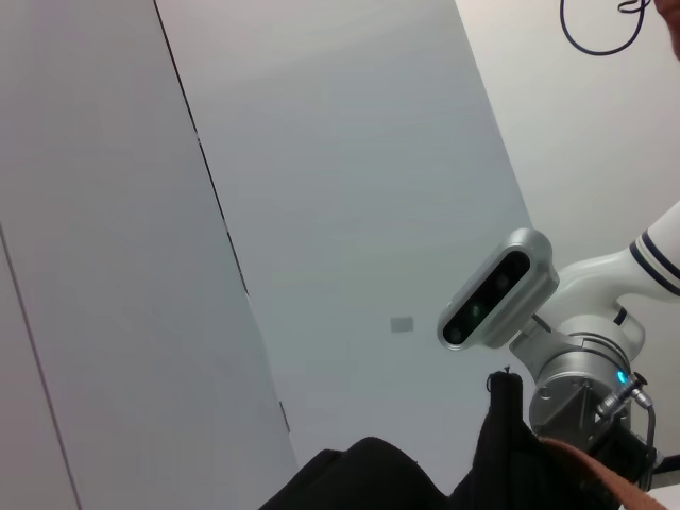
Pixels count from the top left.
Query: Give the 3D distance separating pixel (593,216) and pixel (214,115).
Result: 121 cm
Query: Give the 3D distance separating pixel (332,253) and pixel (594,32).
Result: 124 cm
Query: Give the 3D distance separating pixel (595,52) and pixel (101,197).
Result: 148 cm
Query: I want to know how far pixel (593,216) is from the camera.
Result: 178 cm
